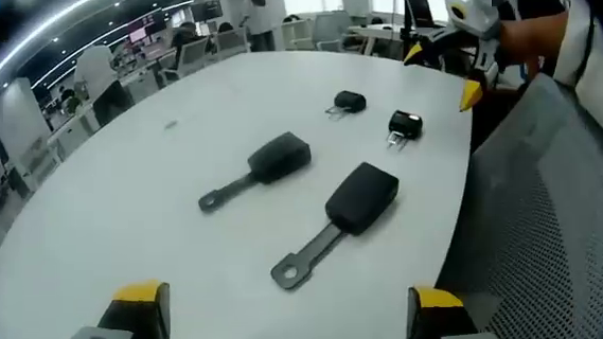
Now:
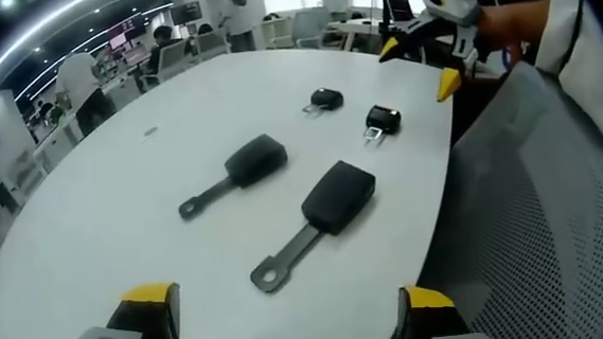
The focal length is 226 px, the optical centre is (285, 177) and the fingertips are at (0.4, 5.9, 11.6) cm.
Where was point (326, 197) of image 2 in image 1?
[350, 197]
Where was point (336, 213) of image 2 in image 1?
[359, 213]
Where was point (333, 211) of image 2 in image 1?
[357, 211]
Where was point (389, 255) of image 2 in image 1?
[409, 258]
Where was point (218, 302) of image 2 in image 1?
[236, 297]
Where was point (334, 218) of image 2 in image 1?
[357, 219]
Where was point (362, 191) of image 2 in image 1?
[386, 193]
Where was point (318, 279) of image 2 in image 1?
[339, 278]
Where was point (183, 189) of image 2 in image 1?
[203, 182]
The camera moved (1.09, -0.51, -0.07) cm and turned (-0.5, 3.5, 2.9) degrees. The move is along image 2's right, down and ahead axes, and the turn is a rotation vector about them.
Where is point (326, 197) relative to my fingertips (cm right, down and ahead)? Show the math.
In image 1: (350, 197)
Lens distortion: too large to triangulate
Depth by eye ≈ 21.9 cm
Right of the camera = (x − centre x) × depth / focal length = (326 − 285) × 21.9 / 226 = 4.0 cm
Down from the camera = (y − centre y) × depth / focal length = (197 − 177) × 21.9 / 226 = 1.9 cm
From the fingertips = (right, down, depth) − fingertips = (4.0, 1.9, 21.9) − (0.4, 5.9, 11.6) = (3.6, -4.0, 10.3) cm
Would the fingertips close on that exact spot? no
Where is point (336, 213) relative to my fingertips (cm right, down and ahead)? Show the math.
In image 1: (359, 213)
Lens distortion: too large to triangulate
Depth by eye ≈ 20.8 cm
Right of the camera ≈ 4.9 cm
Down from the camera ≈ 3.4 cm
From the fingertips = (right, down, depth) − fingertips = (4.9, 3.4, 20.8) − (0.4, 5.9, 11.6) = (4.5, -2.5, 9.2) cm
Would the fingertips close on that exact spot? no
